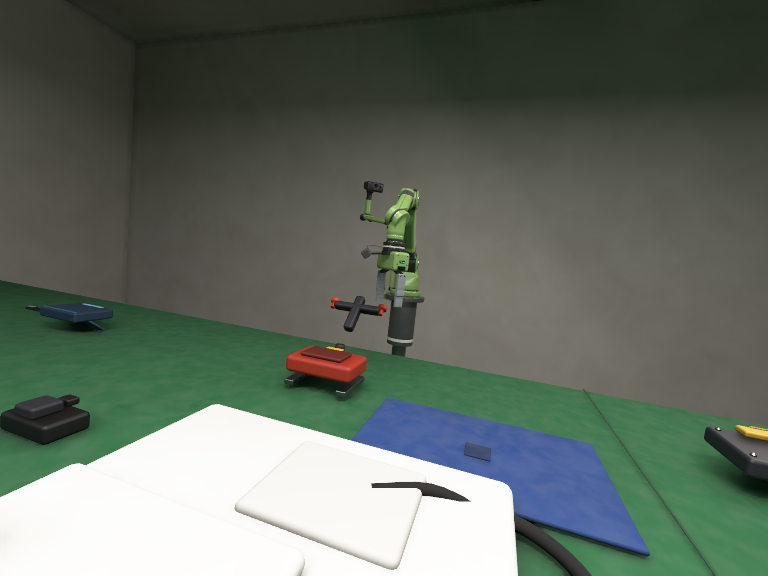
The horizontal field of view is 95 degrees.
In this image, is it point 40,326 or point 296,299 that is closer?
point 40,326

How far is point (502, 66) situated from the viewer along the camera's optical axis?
2600mm

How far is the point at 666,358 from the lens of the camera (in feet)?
7.829

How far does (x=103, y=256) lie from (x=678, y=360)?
198.52 inches

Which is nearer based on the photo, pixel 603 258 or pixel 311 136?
pixel 603 258

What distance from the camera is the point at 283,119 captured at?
10.410 feet

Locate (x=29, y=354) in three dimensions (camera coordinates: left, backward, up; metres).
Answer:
(0.997, -0.997, -0.187)

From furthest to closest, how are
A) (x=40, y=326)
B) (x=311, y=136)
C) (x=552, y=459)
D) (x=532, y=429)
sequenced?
(x=311, y=136) > (x=40, y=326) > (x=532, y=429) > (x=552, y=459)

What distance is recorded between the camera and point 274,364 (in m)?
1.127

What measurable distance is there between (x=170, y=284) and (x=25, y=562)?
384.8cm

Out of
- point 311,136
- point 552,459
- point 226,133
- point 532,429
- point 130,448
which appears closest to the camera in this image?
point 130,448

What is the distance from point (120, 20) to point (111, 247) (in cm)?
212.2

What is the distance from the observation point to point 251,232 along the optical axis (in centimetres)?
333.9

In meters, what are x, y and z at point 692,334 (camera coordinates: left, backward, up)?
(-2.032, -2.335, -0.306)

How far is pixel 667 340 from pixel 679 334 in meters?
0.079

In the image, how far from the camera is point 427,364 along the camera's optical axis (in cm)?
130.1

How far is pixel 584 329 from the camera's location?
2.528 m

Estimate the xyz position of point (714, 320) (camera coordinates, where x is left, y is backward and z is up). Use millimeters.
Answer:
(-2140, -2295, -210)

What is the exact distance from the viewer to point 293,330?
3256mm

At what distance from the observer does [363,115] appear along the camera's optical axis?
2944 mm

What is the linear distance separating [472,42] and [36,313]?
10.140 feet

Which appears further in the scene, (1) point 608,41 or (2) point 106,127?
(2) point 106,127

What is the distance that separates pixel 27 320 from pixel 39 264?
2478mm
